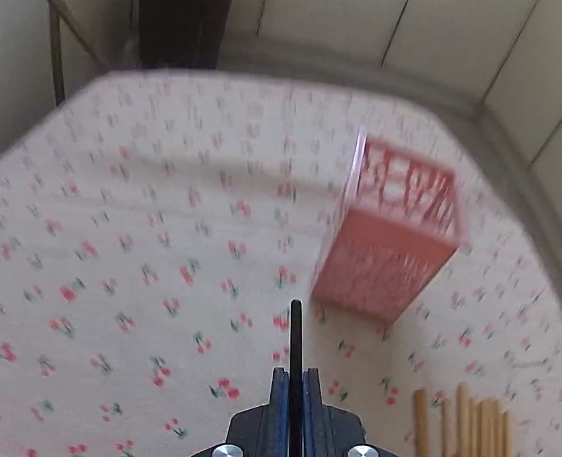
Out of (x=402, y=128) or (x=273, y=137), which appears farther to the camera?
(x=402, y=128)

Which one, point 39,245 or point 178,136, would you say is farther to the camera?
point 178,136

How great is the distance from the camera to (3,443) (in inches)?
6.13

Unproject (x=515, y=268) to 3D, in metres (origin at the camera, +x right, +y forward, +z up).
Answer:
(0.252, 0.357, -0.035)

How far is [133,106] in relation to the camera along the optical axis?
1.317ft

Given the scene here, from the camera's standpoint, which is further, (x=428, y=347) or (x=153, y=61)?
(x=153, y=61)

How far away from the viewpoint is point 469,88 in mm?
1177

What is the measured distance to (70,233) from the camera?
0.271 meters

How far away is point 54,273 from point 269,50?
3.539 feet

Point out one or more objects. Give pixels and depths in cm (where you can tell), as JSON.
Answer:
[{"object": "pink slotted basket", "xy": [391, 242], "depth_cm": 22.4}, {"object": "cherry-print cloth", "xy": [82, 317], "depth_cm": 22.7}, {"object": "thin black utensil", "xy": [295, 341]}]

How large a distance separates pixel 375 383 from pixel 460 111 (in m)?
1.299

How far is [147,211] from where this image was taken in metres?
0.301

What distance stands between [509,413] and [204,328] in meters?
0.244

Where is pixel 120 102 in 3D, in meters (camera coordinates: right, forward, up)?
(-0.187, 0.407, 0.154)

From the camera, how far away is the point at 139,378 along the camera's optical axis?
0.684ft

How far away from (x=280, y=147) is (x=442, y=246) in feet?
0.701

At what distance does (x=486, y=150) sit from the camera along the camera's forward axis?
114.6 centimetres

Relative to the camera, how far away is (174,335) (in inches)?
9.20
